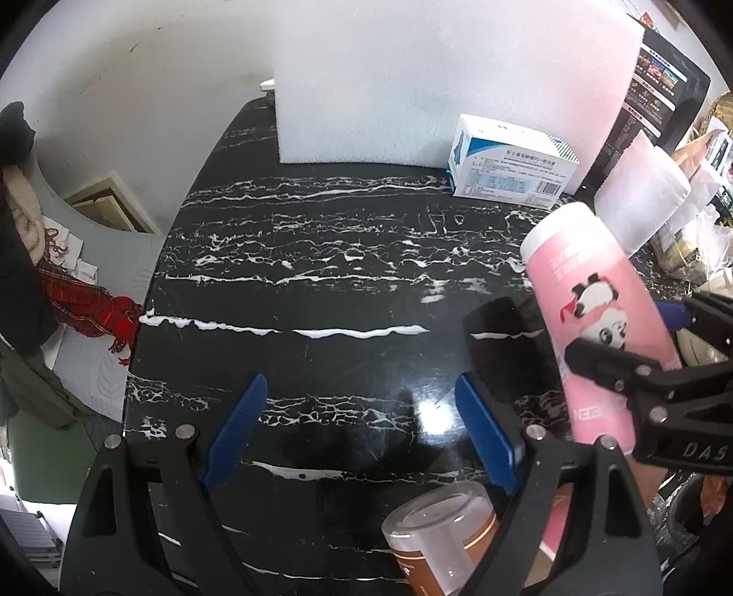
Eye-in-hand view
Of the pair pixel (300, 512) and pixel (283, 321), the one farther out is pixel (283, 321).
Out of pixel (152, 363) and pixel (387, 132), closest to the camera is pixel (152, 363).
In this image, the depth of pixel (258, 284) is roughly twenty-one centimetres.
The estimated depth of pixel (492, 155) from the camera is twenty centimetres.
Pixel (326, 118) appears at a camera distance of twenty-three centimetres.
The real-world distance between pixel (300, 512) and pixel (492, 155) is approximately thirty-one centimetres.
